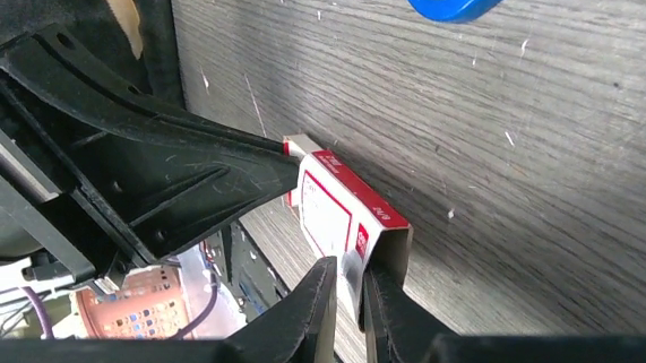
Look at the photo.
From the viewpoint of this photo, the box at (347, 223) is 0.15 meters away.
